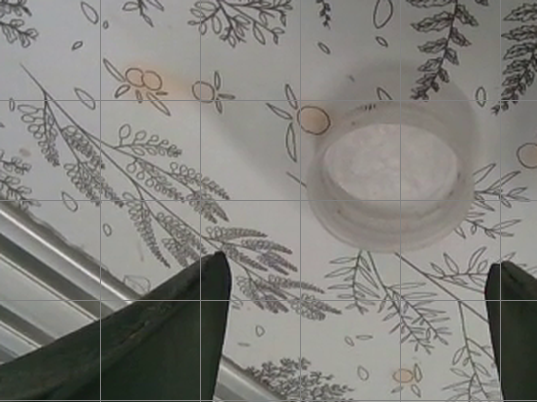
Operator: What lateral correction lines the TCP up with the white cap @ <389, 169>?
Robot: Probably 0.3in to the right.
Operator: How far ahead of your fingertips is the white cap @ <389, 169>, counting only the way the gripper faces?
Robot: 1.2in more.
